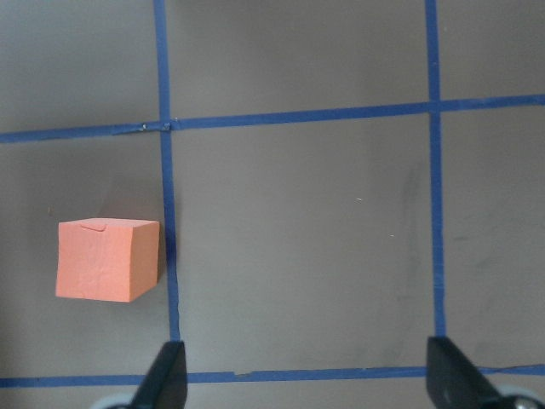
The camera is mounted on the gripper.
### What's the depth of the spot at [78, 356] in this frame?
Approximately 377 millimeters.

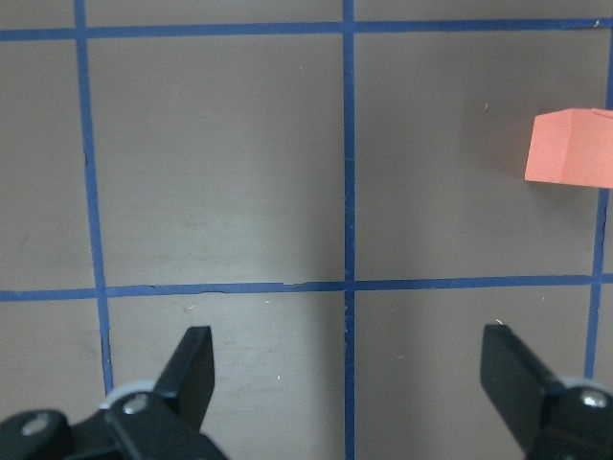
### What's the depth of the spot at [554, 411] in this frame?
Approximately 100 millimeters.

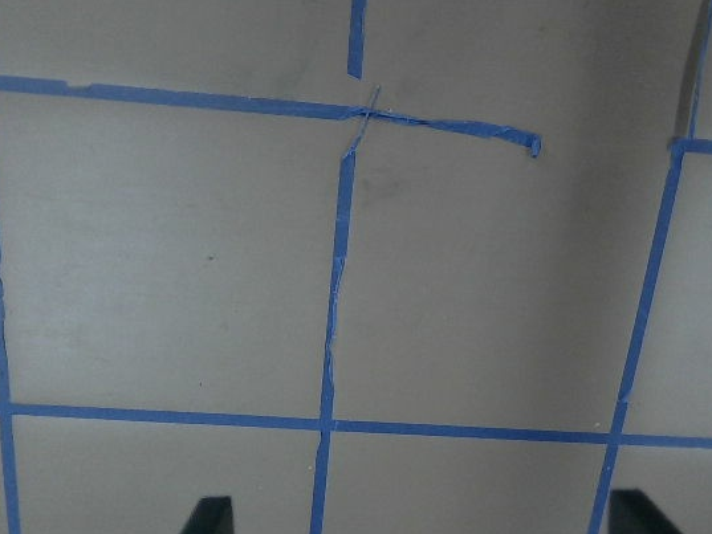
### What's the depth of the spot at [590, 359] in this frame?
Approximately 483 millimeters.

